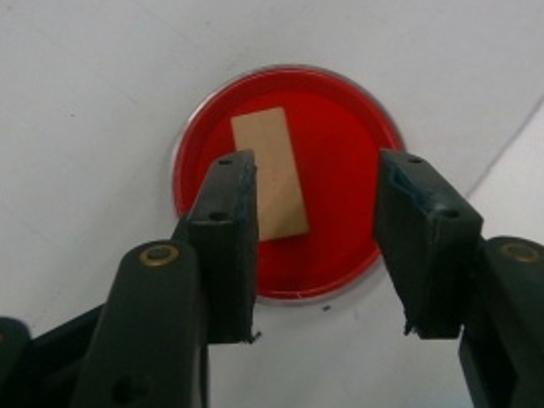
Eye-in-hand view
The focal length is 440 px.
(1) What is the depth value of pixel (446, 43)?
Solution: Along the camera's viewing axis, pixel (446, 43) is 6.2 in out.
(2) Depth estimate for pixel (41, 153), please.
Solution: The z-distance from the camera to pixel (41, 153) is 6.5 in.
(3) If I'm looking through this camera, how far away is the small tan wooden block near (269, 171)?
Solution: Looking through the camera, the small tan wooden block near (269, 171) is about 5.2 in away.
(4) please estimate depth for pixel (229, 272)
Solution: Pixel (229, 272) is at a depth of 2.9 in.
